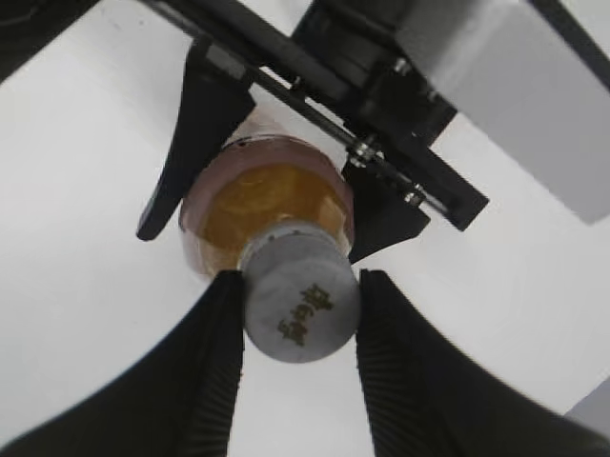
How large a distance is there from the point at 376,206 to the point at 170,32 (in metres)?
0.19

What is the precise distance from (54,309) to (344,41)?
275 millimetres

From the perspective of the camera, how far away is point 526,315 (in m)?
0.42

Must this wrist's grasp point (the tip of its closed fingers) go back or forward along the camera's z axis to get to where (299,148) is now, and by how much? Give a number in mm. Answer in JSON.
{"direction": "forward", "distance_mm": 40}

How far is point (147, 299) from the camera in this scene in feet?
1.08

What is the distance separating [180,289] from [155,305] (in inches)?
0.78

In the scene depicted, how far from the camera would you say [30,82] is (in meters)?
0.28

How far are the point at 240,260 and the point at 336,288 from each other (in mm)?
35

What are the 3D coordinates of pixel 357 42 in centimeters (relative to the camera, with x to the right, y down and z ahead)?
(1.5, -5.0, 14.0)

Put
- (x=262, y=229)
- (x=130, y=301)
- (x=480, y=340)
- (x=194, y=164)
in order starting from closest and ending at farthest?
(x=262, y=229), (x=194, y=164), (x=130, y=301), (x=480, y=340)

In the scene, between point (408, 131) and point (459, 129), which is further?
point (459, 129)

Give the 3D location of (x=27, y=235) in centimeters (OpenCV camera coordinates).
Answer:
(-17.7, 1.6, 29.7)

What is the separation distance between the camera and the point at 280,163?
0.492 feet

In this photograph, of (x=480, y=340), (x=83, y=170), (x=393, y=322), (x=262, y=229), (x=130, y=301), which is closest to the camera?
(x=393, y=322)

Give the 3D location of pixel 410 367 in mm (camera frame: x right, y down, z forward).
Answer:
(17, 26, 77)

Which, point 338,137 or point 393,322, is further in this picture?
point 338,137

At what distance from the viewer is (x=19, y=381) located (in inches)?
12.59

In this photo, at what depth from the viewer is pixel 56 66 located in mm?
278

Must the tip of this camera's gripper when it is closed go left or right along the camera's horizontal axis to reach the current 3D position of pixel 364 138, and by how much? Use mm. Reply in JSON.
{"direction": "right", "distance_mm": 20}

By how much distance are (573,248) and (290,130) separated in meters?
0.28

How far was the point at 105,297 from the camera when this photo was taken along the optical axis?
12.61 inches

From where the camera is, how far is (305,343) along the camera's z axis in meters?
0.11

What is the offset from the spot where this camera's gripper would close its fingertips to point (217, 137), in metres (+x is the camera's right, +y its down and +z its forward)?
(-0.028, -0.049, 0.030)

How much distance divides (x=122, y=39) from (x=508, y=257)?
13.25 inches

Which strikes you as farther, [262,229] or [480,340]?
[480,340]

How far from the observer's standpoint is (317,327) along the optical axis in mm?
110

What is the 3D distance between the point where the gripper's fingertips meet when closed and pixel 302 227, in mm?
21
